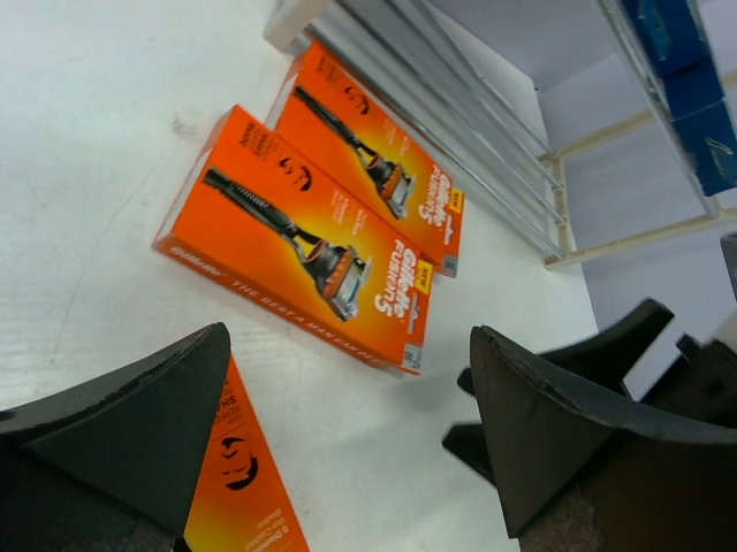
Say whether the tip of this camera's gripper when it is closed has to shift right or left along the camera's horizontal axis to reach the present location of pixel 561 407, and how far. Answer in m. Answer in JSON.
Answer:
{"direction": "right", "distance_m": 0.040}

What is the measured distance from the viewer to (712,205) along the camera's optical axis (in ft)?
1.473

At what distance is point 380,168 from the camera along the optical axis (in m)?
0.352

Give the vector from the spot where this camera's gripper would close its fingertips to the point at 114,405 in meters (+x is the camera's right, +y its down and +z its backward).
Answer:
(-0.041, 0.006, 0.067)

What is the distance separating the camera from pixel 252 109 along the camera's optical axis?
306 mm

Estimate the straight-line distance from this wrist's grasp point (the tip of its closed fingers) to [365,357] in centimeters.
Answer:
16.6

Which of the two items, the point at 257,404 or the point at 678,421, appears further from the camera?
the point at 257,404

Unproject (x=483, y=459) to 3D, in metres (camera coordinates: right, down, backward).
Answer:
(0.052, 0.080, -0.202)

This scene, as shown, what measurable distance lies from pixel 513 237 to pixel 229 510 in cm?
44.5

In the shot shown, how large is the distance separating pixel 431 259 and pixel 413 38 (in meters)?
0.239

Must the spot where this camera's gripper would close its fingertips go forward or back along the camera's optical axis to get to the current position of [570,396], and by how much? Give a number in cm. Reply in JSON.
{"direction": "back", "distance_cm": 6.3}

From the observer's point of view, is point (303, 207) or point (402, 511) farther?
point (402, 511)

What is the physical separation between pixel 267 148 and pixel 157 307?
4.49 inches

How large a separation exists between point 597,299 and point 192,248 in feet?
2.274

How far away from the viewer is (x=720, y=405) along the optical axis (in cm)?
16.1

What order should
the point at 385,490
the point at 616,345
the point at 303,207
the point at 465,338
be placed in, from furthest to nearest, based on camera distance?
the point at 465,338, the point at 385,490, the point at 303,207, the point at 616,345

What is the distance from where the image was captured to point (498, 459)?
0.118 m

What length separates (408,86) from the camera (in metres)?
0.431

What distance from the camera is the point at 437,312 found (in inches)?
15.75

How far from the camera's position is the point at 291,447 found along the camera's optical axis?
0.266m

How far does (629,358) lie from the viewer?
9.56 inches

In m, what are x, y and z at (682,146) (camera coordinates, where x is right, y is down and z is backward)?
(0.257, -0.110, -0.364)

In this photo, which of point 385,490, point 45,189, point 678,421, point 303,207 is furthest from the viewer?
point 385,490

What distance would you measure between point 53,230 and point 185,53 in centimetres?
14.4

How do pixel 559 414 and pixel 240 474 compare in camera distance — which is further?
pixel 240 474

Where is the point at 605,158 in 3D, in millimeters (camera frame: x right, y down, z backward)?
(388, -200, -730)

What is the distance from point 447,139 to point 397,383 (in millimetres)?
257
